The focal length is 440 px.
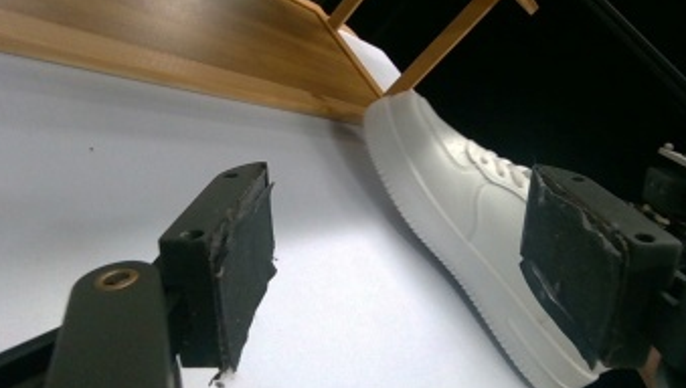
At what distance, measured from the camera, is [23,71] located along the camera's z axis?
205 mm

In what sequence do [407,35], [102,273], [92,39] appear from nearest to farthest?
[102,273]
[92,39]
[407,35]

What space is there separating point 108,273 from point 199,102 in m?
0.226

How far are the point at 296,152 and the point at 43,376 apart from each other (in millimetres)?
263

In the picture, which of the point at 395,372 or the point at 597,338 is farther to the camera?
the point at 395,372

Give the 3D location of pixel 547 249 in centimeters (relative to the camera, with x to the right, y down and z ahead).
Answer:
(4.7, 1.3, 9.7)

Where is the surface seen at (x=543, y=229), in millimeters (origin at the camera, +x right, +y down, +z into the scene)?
(46, 8, 98)

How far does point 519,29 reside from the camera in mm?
1223

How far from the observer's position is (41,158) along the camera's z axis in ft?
0.598

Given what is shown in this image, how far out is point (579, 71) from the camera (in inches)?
44.90

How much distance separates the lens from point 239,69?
0.334 meters

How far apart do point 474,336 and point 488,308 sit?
0.078ft

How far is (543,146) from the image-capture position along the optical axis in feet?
3.932

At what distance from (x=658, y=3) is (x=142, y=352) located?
137.0cm

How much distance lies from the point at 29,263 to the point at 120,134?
84 millimetres

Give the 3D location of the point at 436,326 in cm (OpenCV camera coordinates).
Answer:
(6.4, 9.1, 29.5)

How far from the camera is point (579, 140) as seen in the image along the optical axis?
1.147m

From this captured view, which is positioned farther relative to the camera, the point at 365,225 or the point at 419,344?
the point at 365,225

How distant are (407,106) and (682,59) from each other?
3.485 feet

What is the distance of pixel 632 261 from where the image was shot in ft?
0.231

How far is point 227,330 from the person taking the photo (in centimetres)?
8.1

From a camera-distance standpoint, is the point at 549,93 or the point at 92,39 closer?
the point at 92,39

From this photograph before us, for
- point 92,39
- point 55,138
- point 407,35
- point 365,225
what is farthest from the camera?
point 407,35
